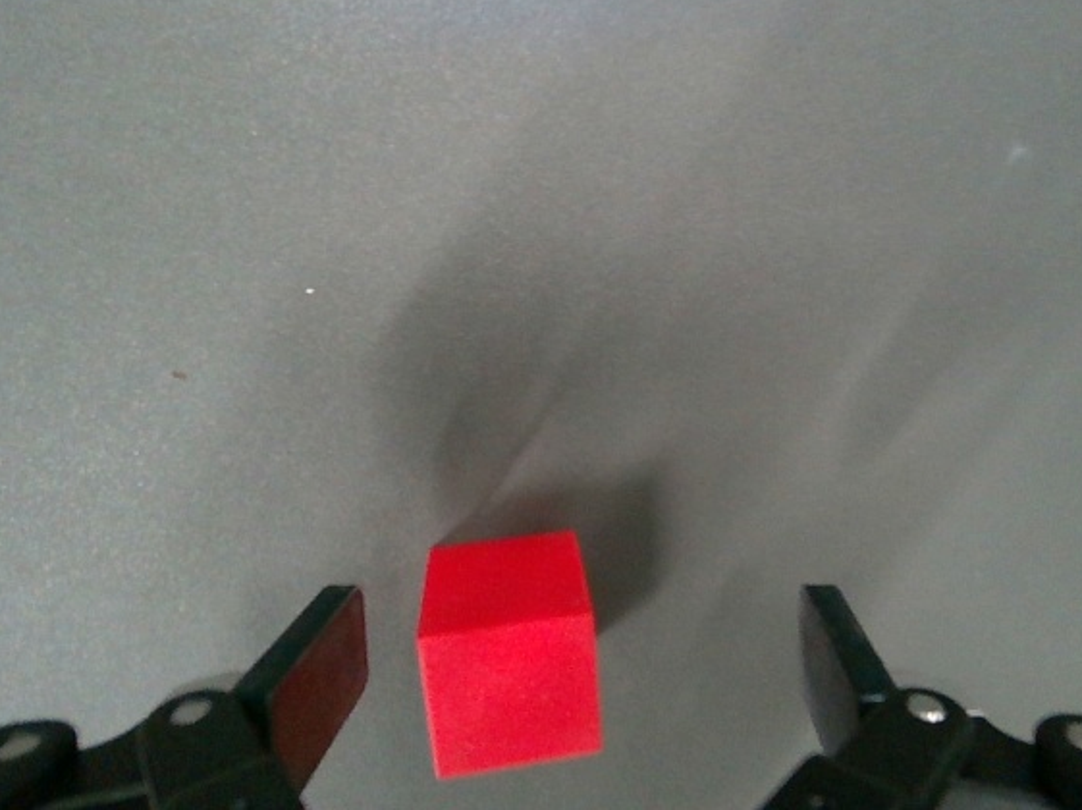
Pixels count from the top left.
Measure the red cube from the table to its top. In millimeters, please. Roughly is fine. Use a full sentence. The red cube stands 40 mm high.
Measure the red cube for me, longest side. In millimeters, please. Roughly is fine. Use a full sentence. End to end, the red cube spans about 46 mm.
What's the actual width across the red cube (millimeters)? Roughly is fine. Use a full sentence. The estimated width of the red cube is 32 mm.
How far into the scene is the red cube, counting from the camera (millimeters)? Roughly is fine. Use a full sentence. Seen from the camera, the red cube lies at a depth of 138 mm.
